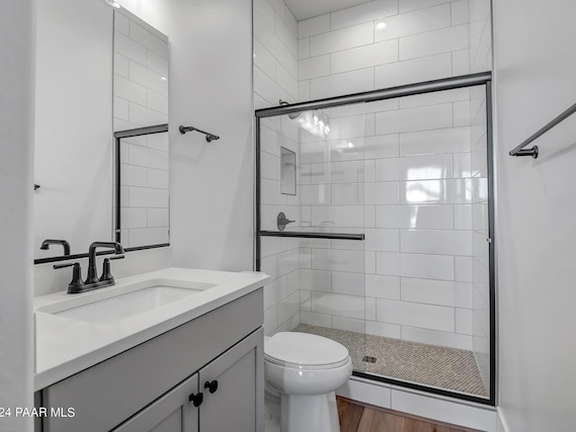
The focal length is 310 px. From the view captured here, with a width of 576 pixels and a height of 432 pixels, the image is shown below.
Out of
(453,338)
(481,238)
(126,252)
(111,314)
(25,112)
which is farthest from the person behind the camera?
(453,338)

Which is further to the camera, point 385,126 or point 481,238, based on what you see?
point 385,126

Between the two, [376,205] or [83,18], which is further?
[376,205]

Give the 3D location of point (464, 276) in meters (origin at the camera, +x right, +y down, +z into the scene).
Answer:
(1.26, 0.43, 2.17)

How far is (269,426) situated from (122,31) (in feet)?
6.07

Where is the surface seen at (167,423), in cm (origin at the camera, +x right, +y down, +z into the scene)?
(-29, 50, 75)

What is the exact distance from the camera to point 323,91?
2.59 meters

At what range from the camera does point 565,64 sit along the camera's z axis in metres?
0.73

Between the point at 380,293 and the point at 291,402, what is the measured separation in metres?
1.26

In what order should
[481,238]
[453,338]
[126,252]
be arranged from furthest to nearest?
1. [453,338]
2. [481,238]
3. [126,252]

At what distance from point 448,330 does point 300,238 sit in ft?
4.38

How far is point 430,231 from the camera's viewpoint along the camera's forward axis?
2271 mm

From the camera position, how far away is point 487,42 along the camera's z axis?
5.11 ft

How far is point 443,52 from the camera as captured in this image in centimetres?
220

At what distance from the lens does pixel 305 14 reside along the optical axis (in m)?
2.56

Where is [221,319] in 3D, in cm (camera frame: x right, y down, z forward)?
(-20, 31, 94)

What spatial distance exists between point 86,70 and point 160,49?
36 centimetres

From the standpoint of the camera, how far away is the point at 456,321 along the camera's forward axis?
2182mm

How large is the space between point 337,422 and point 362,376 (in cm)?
37

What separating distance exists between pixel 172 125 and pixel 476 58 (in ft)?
6.06

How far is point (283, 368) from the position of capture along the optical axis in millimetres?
1368

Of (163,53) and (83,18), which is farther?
(163,53)

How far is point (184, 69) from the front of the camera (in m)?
1.45
